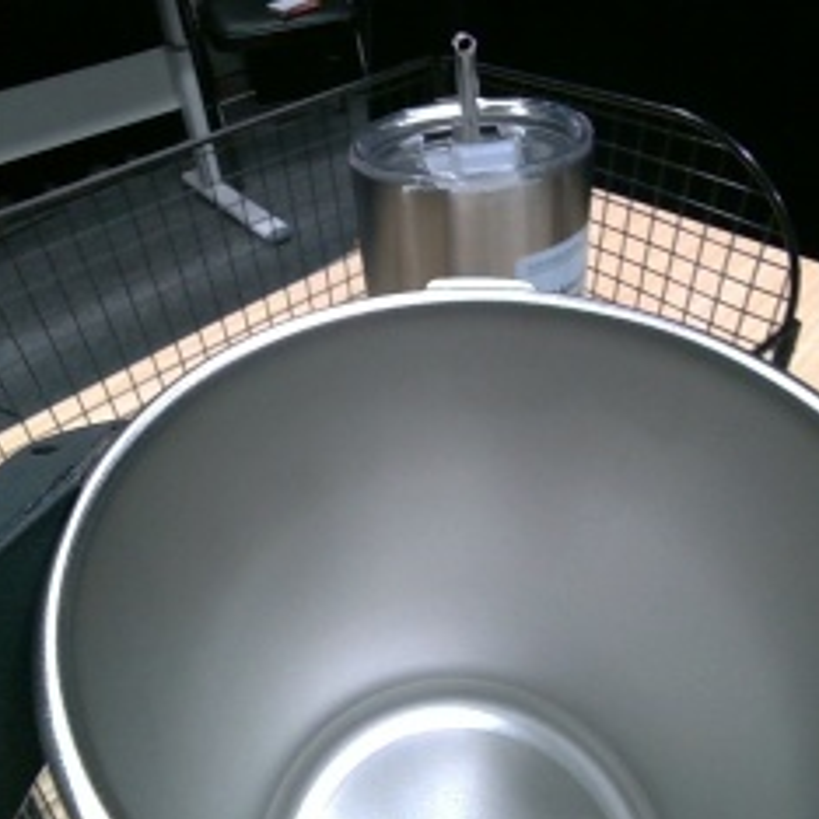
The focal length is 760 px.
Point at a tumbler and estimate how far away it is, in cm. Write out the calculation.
Location: (474, 194)
Endpoints: (351, 175), (589, 175)
Span in the image = 589 − 351 = 238 px
Actual span ≈ 7.9 cm
Depth = focal length × actual span ÷ span in the image = 760 × 7.9 ÷ 238 = 25.2 cm
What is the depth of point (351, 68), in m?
2.465
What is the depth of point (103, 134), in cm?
217.6
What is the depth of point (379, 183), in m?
0.248
